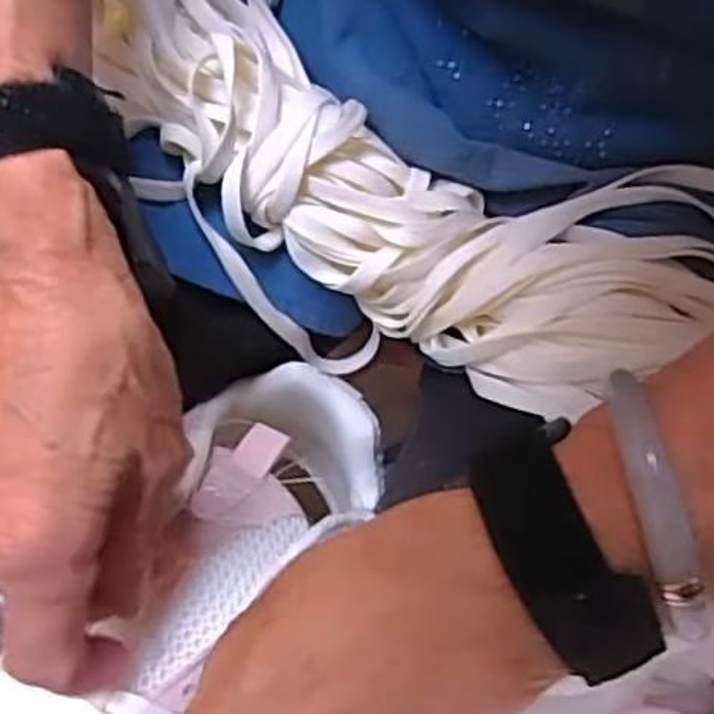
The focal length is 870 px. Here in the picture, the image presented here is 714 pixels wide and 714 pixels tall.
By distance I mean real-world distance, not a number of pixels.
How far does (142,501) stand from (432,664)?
98mm

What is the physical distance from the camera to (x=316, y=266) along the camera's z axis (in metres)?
0.351

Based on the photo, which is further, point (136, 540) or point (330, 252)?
point (330, 252)

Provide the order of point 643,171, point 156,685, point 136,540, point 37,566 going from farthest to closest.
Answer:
point 643,171 → point 156,685 → point 136,540 → point 37,566

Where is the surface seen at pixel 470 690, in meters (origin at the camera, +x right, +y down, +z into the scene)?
(0.027, 0.079, 0.212)

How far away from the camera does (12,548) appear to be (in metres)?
0.229

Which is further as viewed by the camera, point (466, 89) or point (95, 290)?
point (466, 89)

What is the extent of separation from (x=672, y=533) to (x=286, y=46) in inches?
10.01

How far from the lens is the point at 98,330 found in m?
0.239

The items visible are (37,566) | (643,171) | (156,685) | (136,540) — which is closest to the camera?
(37,566)

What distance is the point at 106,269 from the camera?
241 millimetres

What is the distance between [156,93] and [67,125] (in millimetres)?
98

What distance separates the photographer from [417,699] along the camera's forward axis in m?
0.216

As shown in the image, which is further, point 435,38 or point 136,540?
point 435,38

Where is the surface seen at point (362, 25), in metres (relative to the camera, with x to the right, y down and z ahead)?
(0.002, -0.134, 0.345)

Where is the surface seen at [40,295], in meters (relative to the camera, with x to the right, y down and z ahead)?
(-0.085, -0.017, 0.235)

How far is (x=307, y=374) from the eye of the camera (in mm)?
376

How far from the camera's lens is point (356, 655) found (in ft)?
0.713

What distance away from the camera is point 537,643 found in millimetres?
208

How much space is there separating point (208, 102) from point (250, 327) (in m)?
0.090

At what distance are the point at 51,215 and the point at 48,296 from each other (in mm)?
22

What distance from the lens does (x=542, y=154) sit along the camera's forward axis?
346mm

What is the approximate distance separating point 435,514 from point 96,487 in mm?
91
